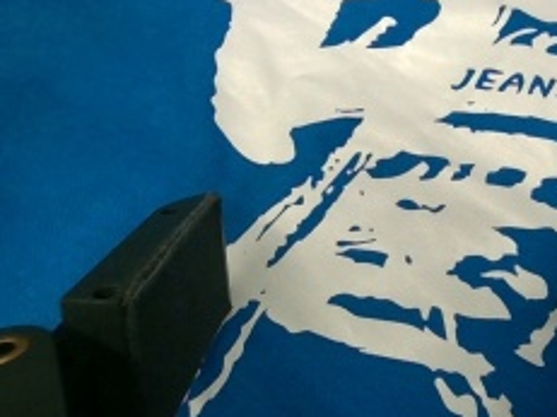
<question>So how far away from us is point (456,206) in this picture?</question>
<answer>Estimated at 91 millimeters.</answer>
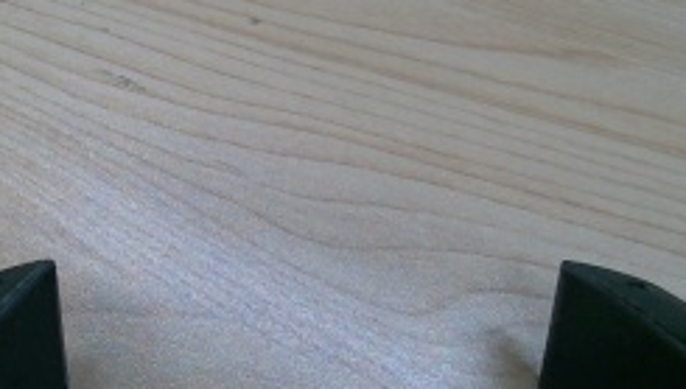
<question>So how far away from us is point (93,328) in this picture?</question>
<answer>Estimated at 99 millimeters.</answer>
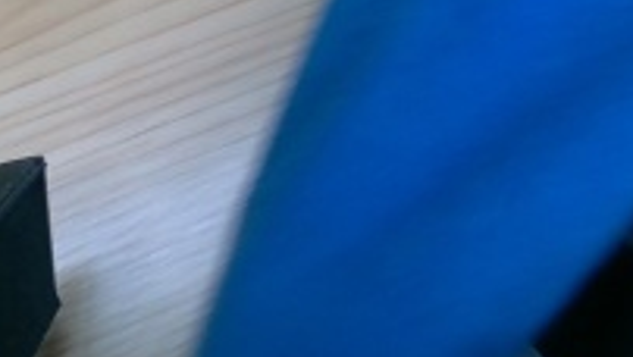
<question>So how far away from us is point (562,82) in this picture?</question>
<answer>Estimated at 91 millimeters.</answer>
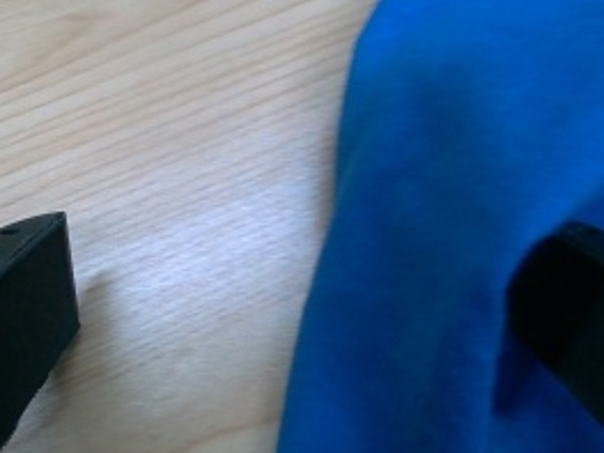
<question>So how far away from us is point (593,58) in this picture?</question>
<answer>Estimated at 115 millimeters.</answer>
